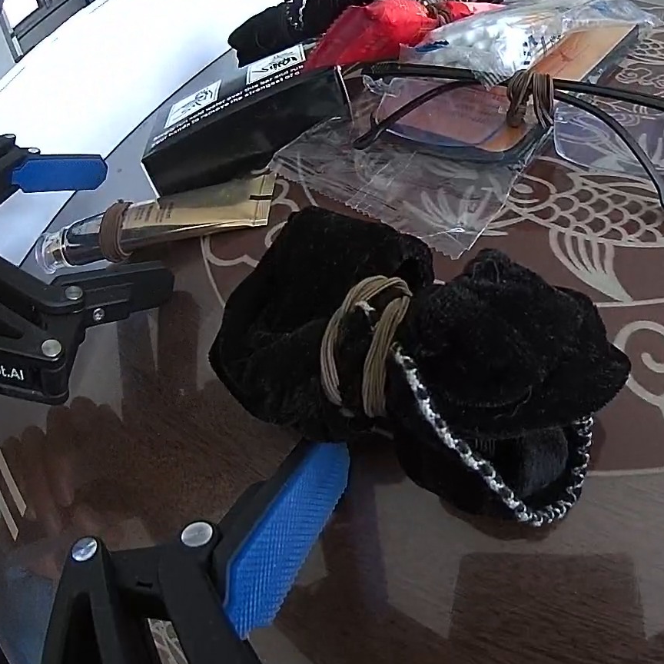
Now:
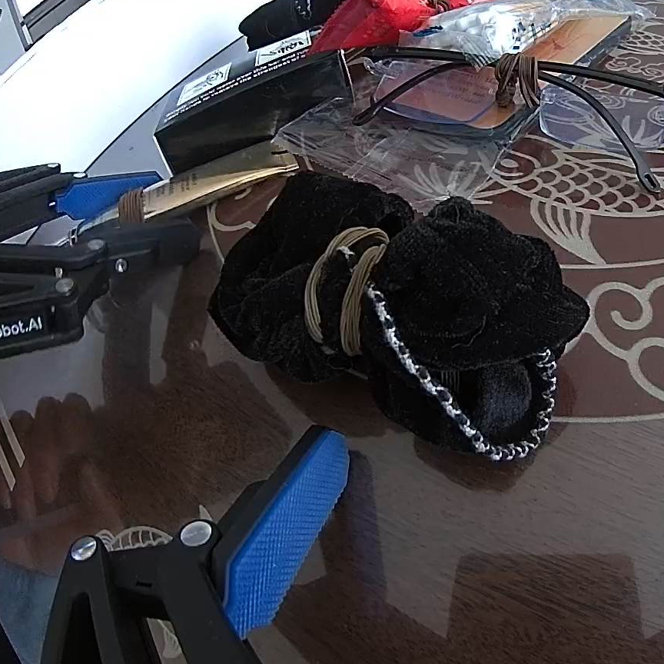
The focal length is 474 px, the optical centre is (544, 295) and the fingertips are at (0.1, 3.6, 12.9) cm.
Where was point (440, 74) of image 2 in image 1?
[446, 92]
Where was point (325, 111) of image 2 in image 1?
[322, 132]
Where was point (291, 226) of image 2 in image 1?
[299, 272]
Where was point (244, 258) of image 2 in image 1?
[245, 305]
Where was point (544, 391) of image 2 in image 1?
[580, 447]
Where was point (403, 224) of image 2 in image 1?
[423, 270]
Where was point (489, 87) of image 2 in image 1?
[497, 105]
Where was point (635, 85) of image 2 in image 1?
[651, 103]
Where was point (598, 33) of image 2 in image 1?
[605, 43]
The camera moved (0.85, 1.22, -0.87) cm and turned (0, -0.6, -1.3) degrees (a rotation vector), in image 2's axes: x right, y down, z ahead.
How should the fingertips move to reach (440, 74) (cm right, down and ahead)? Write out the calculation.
In image 1: (446, 92)
Lens distortion: too large to triangulate
Estimated depth ≈ 17.1 cm
Right of the camera ≈ -4.1 cm
Down from the camera ≈ -8.8 cm
Offset = (right, down, depth) - fingertips = (-4.1, -8.8, 17.1) - (0.1, 3.6, 12.9) = (-4.2, -12.4, 4.2) cm
If I closed now, would that point be between the fingertips? no
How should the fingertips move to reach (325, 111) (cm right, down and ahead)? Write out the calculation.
In image 1: (322, 132)
Lens distortion: too large to triangulate
Estimated depth ≈ 18.9 cm
Right of the camera ≈ -10.1 cm
Down from the camera ≈ -8.5 cm
Offset = (right, down, depth) - fingertips = (-10.1, -8.5, 18.9) - (0.1, 3.6, 12.9) = (-10.2, -12.1, 6.0) cm
If I closed now, would that point be between the fingertips? no
